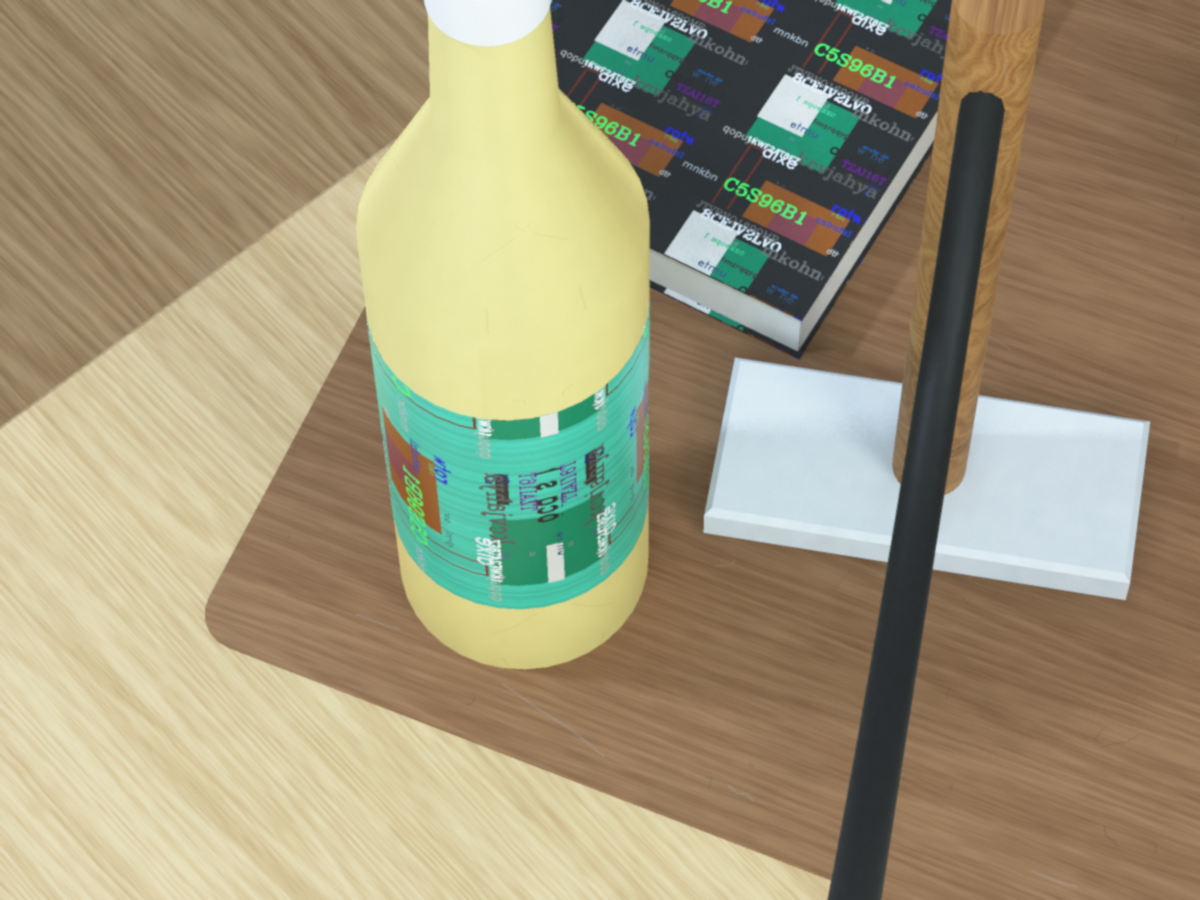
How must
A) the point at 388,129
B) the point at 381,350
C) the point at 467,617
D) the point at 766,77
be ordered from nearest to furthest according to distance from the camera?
the point at 381,350 < the point at 467,617 < the point at 766,77 < the point at 388,129

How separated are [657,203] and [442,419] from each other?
0.199m

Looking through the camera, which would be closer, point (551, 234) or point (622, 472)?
point (551, 234)

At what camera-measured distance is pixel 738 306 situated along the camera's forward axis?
108.1 centimetres

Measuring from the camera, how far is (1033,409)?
41.60 inches

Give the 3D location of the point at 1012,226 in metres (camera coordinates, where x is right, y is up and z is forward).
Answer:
(0.133, 0.072, 1.108)

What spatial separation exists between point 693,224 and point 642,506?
12.3 cm

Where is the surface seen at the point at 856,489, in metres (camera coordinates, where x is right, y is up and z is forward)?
(0.078, -0.012, 1.043)

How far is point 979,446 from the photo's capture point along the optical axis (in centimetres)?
105.0

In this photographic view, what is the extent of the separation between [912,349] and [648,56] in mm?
181

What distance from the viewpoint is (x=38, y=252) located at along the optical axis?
6.461 ft

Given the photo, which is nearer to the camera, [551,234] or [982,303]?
[551,234]

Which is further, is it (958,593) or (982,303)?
(958,593)

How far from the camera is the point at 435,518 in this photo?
96.3 centimetres

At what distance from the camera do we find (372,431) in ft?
3.519

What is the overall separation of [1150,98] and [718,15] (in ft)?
0.478

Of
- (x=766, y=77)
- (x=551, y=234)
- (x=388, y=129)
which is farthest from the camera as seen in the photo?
(x=388, y=129)

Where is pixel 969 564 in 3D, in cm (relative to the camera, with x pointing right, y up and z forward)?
(11.2, -3.5, 103.7)

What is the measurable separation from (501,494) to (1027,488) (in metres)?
0.190

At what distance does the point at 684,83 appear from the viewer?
1.107 meters

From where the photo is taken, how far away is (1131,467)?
104.6 centimetres

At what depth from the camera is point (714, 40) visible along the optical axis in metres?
1.116

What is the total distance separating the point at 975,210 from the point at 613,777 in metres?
0.228
